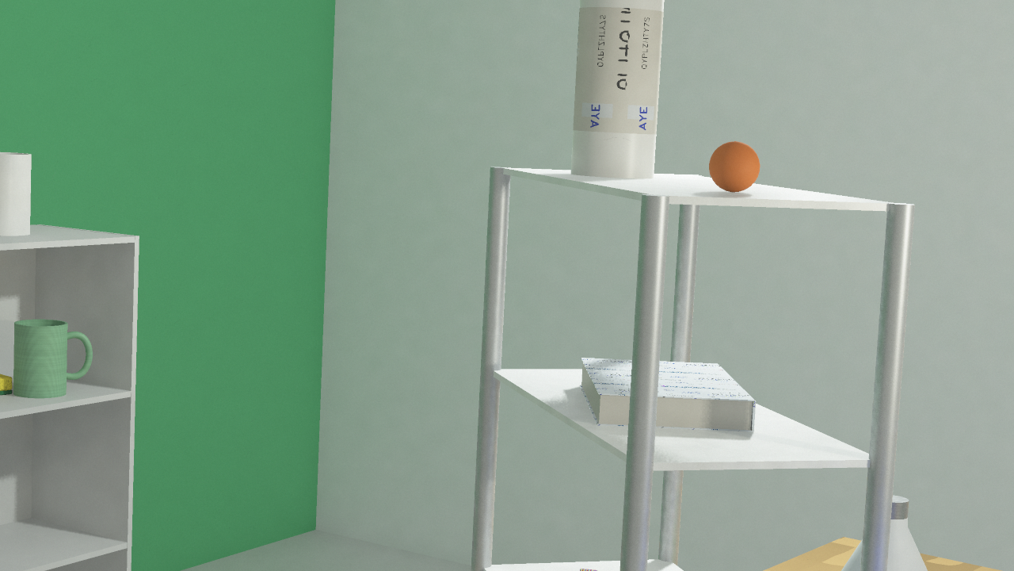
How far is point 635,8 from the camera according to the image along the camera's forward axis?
1428 millimetres

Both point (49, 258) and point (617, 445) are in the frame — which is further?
point (49, 258)

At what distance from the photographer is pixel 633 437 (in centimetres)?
117.5

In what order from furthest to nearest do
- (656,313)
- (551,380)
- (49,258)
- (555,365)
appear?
1. (555,365)
2. (49,258)
3. (551,380)
4. (656,313)

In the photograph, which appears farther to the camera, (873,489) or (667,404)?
(667,404)

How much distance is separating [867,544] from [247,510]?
3.823 meters

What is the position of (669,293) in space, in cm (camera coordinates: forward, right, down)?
(443.9, 44.5, 2.1)

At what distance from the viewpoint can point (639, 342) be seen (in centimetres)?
116.7

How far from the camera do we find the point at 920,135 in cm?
403.3

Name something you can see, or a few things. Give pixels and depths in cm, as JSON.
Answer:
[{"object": "ball", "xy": [734, 166], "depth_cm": 125.3}]

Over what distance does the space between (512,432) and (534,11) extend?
1223 mm

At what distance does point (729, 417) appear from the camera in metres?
1.325

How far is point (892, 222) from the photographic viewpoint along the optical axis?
1214 millimetres

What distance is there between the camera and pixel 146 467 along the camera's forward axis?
449.8 cm

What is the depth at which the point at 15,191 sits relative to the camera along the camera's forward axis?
2.277 m

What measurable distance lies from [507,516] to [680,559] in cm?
57.0

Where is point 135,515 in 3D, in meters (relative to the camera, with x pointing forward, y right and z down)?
(4.480, -1.032, 0.636)

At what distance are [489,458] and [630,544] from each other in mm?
411
